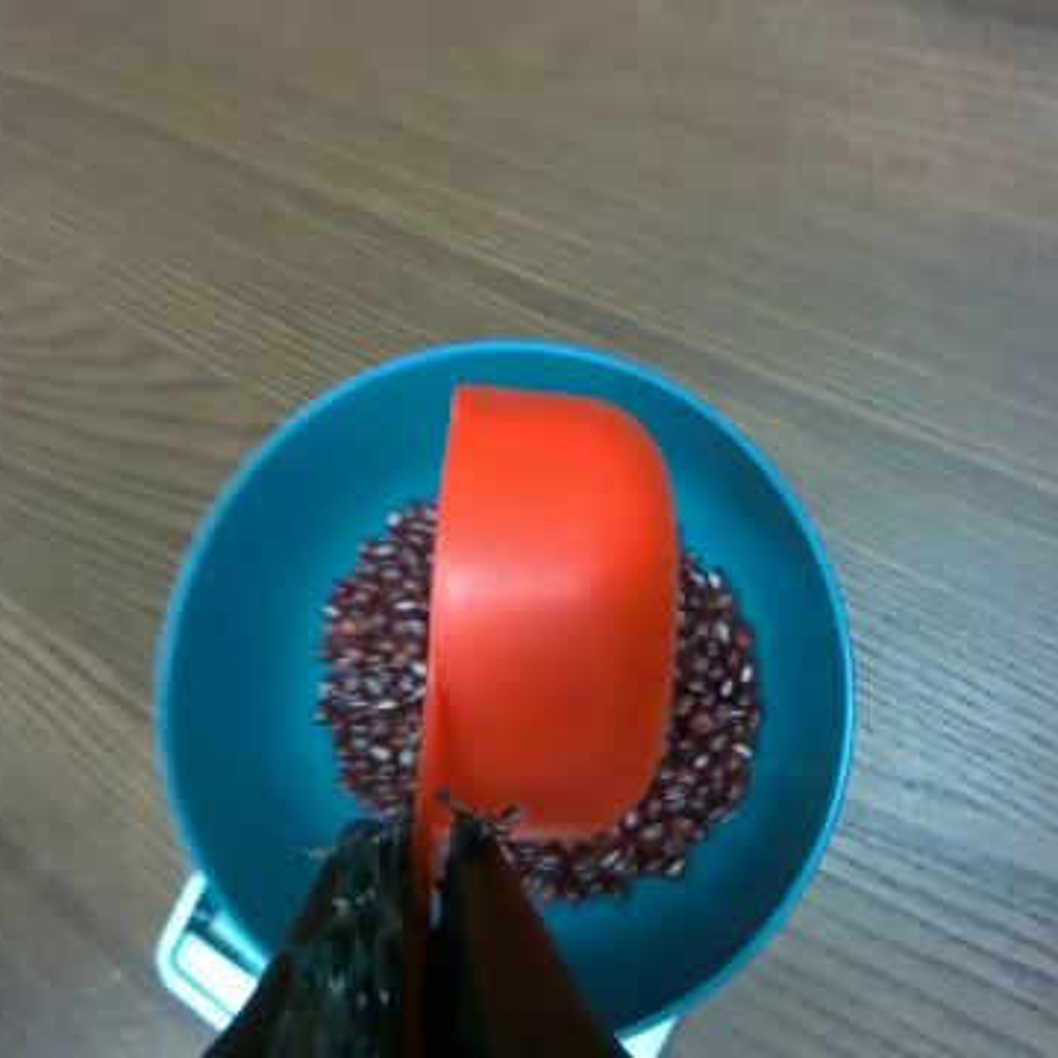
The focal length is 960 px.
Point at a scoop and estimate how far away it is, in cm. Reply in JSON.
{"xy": [556, 518], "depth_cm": 11.6}
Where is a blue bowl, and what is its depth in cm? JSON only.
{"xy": [348, 459], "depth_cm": 26.8}
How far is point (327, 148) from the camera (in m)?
0.401
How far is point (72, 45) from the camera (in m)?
0.459
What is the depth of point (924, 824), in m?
0.279
